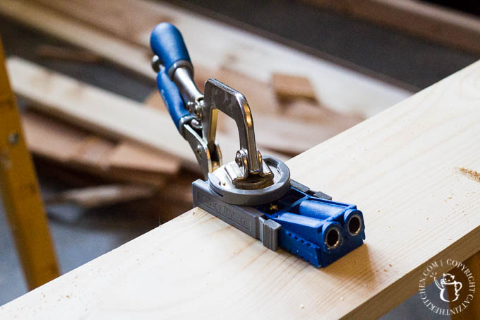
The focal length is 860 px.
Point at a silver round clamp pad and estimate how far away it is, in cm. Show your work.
Location: (252, 193)
Edges: (210, 189), (289, 181)
Size in pixels = √((289 - 210)² + (189 - 181)²) = 79 px
Actual size ≈ 4.6 cm
Distance from the camera = focal length · actual size / size in pixels = 860 · 4.6 / 79 = 50.1 cm
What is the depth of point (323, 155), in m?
0.557
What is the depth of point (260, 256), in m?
0.486
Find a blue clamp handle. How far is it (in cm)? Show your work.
Location: (169, 58)
Edges: (164, 22), (180, 133)
Size in pixels = √((180 - 164)² + (133 - 22)²) = 112 px
Actual size ≈ 7.5 cm
Distance from the camera = focal length · actual size / size in pixels = 860 · 7.5 / 112 = 57.6 cm
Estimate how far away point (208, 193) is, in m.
0.512
